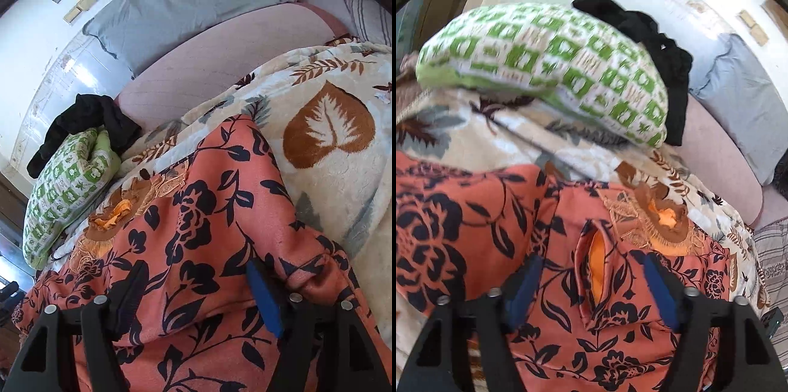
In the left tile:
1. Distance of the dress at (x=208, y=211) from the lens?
14.4 cm
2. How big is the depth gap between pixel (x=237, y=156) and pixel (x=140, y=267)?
5.9 cm
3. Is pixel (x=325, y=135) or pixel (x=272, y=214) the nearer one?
pixel (x=272, y=214)
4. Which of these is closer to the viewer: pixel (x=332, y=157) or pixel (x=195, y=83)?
pixel (x=332, y=157)
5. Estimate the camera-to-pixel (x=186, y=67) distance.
36.7 cm
